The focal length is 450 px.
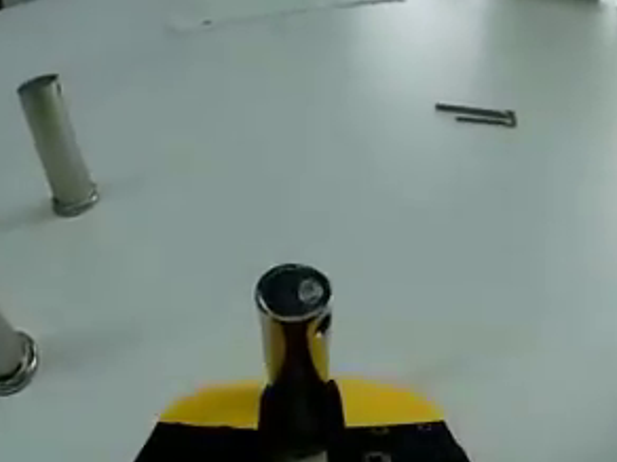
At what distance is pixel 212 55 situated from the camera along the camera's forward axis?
1.138ft

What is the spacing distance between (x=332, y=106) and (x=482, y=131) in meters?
0.093

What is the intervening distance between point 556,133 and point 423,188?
11.5 centimetres

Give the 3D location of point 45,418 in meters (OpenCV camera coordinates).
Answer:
(-0.083, 0.063, 0.116)

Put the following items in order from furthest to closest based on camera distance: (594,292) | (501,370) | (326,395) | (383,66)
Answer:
(383,66) > (594,292) > (501,370) > (326,395)

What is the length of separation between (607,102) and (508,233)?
20.6cm

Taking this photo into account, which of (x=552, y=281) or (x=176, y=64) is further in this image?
(x=176, y=64)

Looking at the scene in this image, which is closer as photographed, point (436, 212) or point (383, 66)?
point (436, 212)

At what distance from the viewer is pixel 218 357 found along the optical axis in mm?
138

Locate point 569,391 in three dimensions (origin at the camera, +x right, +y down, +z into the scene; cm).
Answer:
(8.5, 5.4, 12.1)

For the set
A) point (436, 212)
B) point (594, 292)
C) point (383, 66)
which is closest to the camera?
point (594, 292)

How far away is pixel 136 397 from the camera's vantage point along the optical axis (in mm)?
126

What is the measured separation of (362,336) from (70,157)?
0.478 ft

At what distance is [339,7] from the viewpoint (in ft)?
1.520

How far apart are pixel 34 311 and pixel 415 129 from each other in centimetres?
21.3

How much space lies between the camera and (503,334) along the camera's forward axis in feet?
0.463

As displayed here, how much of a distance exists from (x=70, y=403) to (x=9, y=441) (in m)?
0.027

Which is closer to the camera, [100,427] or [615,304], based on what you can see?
[100,427]

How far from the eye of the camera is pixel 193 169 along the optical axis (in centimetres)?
21.8

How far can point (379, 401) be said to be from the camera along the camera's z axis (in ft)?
0.305

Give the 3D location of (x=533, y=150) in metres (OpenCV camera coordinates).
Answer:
(0.128, -0.043, 0.228)

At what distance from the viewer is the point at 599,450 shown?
0.104m

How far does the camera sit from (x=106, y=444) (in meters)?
0.113
